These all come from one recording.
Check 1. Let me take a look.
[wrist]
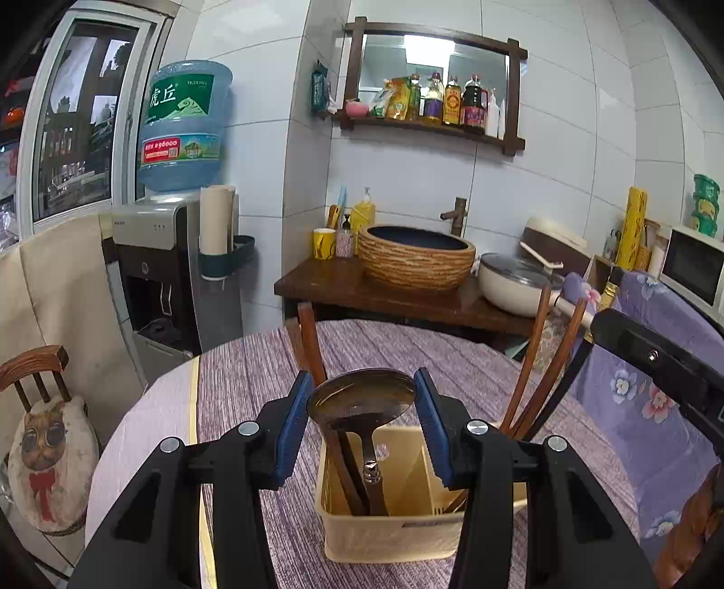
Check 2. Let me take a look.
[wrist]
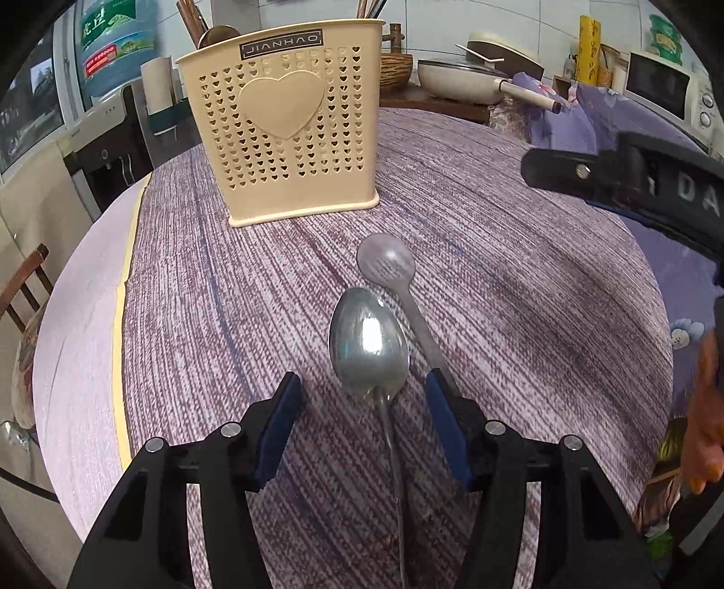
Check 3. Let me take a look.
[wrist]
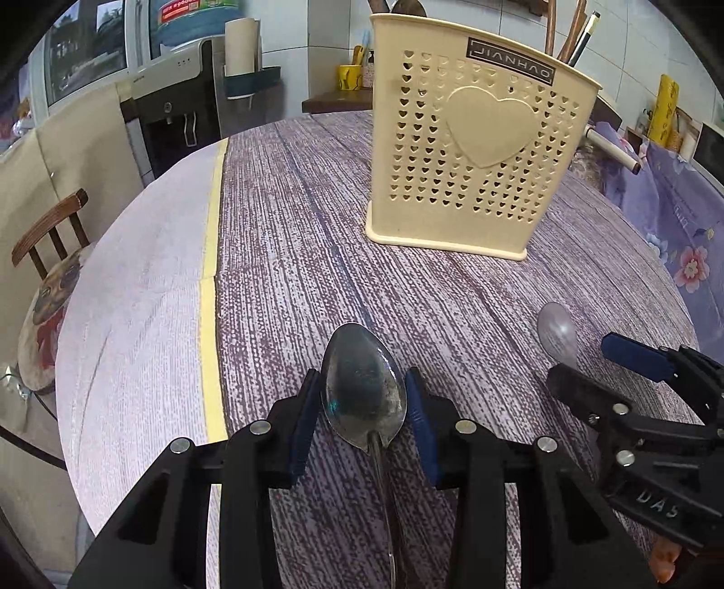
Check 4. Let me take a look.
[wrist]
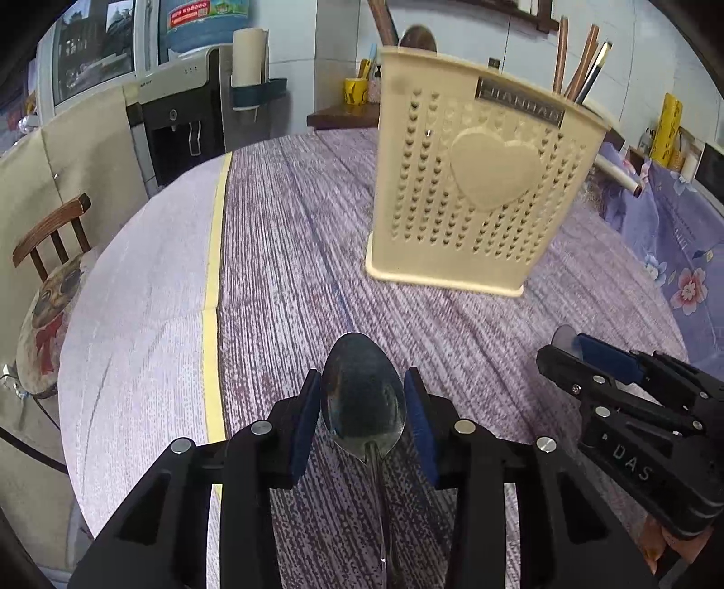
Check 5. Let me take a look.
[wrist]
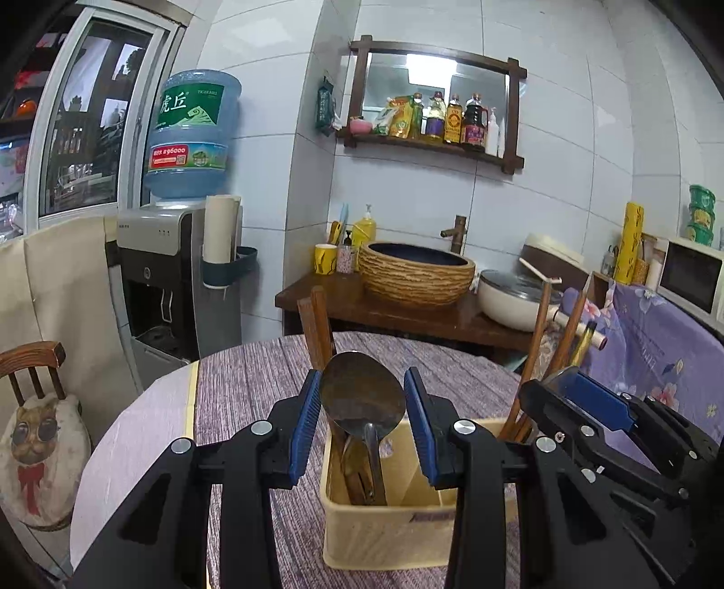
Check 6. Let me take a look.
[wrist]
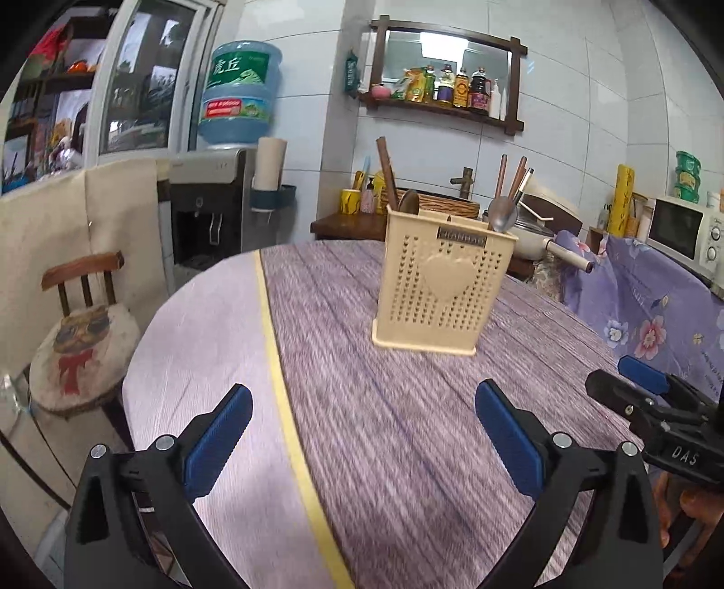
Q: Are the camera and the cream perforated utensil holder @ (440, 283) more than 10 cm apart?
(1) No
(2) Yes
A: 2
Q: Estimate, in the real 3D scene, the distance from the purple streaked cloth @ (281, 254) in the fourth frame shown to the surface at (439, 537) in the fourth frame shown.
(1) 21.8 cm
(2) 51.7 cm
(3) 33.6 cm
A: 1
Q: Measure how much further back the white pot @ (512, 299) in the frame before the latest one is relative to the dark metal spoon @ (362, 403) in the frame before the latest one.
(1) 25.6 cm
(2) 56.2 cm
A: 2
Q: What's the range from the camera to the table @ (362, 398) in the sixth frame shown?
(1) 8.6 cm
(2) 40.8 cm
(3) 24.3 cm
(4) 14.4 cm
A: 3
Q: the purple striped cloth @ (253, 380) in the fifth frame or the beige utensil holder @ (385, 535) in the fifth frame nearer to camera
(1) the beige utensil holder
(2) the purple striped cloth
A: 1
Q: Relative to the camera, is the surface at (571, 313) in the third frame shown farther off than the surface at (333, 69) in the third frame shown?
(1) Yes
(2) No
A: 2
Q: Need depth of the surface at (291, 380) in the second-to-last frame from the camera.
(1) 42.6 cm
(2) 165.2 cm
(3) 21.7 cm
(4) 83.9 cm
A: 1
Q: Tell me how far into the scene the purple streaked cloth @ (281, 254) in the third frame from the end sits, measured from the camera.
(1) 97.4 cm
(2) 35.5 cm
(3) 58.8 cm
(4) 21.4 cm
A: 4
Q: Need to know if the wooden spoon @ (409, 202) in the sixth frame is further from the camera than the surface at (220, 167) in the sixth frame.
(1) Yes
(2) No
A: 2
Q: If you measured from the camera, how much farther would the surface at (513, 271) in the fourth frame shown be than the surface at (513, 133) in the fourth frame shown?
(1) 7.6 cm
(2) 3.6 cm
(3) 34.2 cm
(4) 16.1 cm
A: 1
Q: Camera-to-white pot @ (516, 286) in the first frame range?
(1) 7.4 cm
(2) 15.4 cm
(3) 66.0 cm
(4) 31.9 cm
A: 3
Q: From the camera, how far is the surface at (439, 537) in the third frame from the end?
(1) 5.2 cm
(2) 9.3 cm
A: 2
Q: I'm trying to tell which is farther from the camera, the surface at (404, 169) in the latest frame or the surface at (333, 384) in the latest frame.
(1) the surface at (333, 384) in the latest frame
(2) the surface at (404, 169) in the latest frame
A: 2
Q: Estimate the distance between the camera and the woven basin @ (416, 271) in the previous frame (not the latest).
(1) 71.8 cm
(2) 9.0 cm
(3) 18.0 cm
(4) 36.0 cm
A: 1
